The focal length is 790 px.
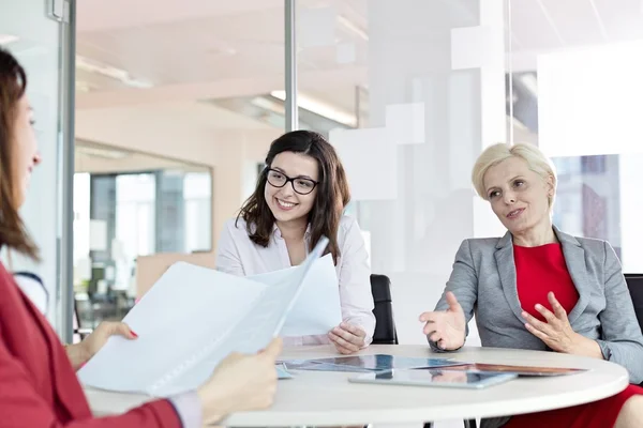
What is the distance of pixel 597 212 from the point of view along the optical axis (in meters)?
3.73

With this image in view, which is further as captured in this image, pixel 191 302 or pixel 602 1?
pixel 602 1

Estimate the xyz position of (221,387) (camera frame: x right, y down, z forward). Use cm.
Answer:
(-14, 25, 112)

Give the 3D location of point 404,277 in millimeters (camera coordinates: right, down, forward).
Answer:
(434, 333, 4117)

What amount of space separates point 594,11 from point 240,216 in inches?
82.2

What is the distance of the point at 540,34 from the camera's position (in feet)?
12.8

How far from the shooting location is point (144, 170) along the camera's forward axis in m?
13.3

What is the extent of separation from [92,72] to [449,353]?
8.06 m

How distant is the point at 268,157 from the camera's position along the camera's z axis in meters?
2.84

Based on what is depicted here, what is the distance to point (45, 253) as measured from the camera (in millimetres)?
4559

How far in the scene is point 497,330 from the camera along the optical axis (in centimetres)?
249

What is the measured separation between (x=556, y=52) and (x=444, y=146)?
0.71 m

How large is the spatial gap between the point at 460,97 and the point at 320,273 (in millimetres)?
2426

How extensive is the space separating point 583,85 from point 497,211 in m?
1.47

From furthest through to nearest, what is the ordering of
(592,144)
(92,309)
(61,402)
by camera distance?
(92,309), (592,144), (61,402)

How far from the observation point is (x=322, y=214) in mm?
2725

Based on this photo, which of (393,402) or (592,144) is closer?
(393,402)

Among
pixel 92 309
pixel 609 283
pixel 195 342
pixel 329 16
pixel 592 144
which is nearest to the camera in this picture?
pixel 195 342

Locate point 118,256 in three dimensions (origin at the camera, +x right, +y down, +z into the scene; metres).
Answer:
(-3.35, 0.70, 13.02)

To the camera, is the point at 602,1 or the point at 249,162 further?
the point at 249,162

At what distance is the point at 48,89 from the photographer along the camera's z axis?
4.70 metres

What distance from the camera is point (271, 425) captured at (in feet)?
3.90

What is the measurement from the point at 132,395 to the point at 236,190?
39.3 feet
